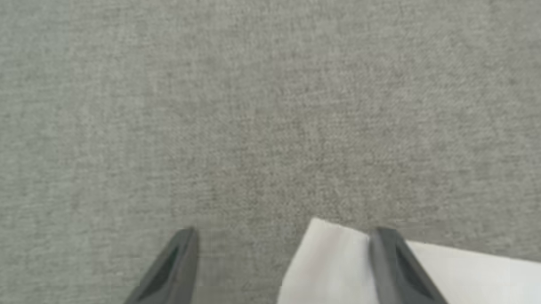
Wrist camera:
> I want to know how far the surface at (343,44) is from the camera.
0.142 m
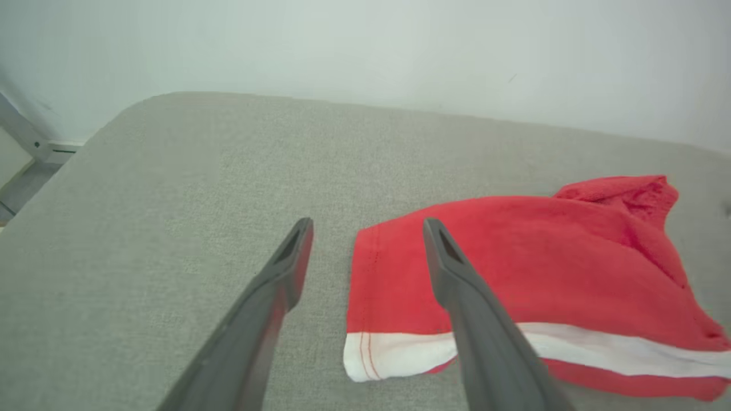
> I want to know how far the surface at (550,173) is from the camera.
0.325 m
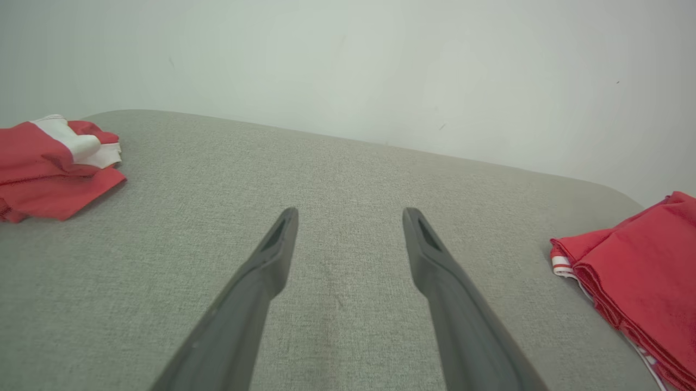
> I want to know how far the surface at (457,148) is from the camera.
0.645 m
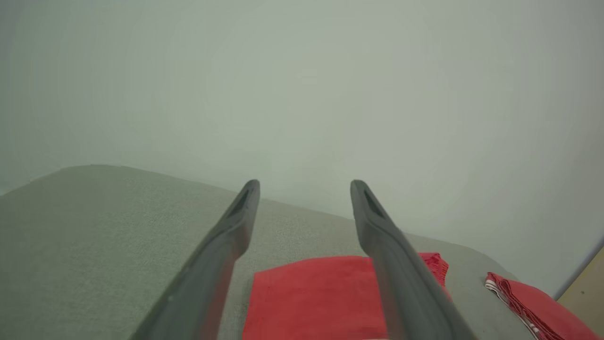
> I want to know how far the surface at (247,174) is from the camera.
0.636 m
